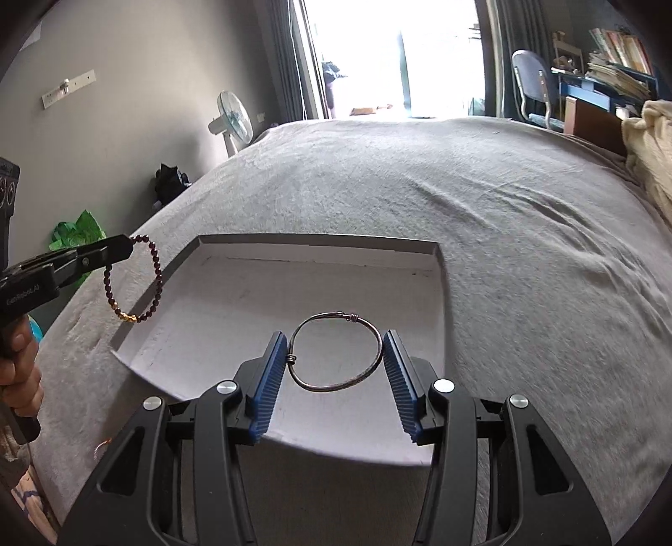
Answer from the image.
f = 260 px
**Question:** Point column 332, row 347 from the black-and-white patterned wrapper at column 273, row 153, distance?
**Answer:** The camera can't see the black-and-white patterned wrapper from here.

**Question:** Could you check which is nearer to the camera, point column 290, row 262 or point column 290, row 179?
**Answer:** Point column 290, row 262

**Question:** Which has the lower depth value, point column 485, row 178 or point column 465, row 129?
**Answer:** Point column 485, row 178

